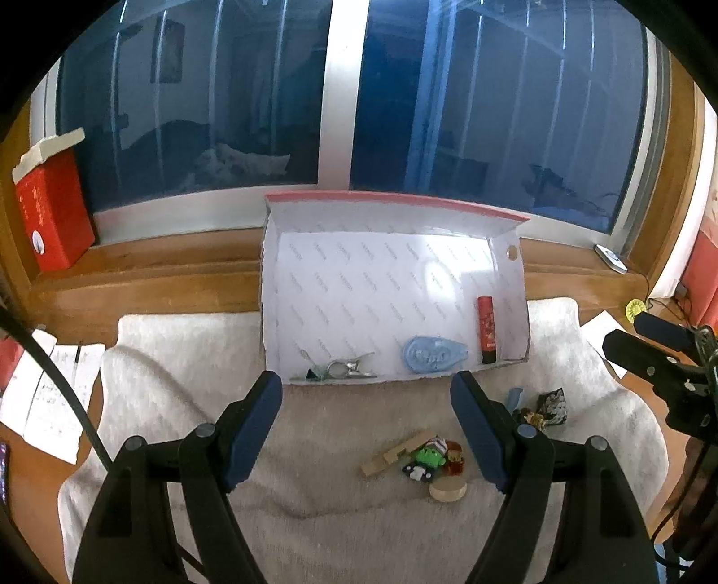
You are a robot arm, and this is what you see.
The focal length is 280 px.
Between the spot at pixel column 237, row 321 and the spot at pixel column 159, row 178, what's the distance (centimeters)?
26.4 cm

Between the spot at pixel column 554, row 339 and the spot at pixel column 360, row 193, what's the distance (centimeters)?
34.8 cm

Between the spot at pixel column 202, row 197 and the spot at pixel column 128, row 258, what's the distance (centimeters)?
14.3 cm

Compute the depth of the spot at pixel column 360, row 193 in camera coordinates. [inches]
8.6 in

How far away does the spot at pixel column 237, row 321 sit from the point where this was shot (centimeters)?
30.2 cm

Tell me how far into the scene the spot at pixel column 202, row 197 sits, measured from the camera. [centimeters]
33.6 cm

